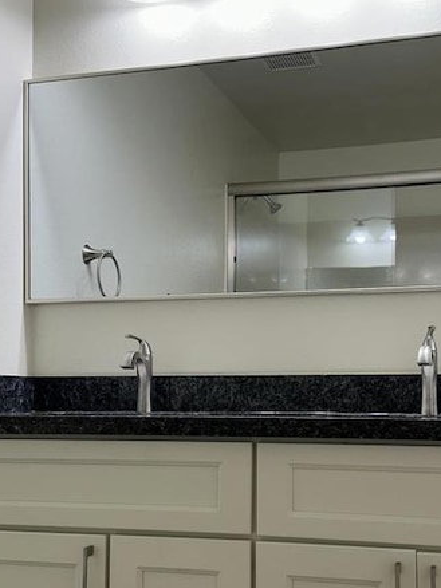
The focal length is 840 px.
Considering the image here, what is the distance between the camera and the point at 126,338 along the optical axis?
7.72 ft

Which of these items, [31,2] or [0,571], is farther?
[31,2]

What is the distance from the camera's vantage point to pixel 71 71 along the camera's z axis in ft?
8.52

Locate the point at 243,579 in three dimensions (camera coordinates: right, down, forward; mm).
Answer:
(44, 553, 1595)

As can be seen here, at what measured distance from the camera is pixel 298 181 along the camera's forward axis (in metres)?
2.31

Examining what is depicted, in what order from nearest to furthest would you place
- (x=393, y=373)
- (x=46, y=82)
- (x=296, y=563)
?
(x=296, y=563), (x=393, y=373), (x=46, y=82)

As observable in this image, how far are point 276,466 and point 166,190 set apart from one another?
106cm

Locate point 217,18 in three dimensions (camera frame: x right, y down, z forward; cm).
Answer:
(-1, -78, 247)

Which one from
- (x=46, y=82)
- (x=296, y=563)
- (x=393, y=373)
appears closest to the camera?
(x=296, y=563)

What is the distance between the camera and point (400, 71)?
2.26 metres

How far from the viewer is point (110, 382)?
2422 millimetres

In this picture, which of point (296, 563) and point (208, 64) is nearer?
point (296, 563)

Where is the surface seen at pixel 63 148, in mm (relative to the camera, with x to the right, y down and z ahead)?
(-465, -430, 2568)

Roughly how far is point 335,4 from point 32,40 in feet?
3.03

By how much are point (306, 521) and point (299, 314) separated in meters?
0.81

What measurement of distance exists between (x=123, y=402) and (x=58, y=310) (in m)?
0.36

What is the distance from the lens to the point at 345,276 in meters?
2.24

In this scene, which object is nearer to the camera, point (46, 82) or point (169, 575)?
point (169, 575)

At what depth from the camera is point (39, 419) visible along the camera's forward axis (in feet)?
5.73

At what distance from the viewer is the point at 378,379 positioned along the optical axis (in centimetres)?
218

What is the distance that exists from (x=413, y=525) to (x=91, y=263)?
1.31 m

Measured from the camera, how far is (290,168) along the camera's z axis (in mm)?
2317

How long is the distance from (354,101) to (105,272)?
846 mm
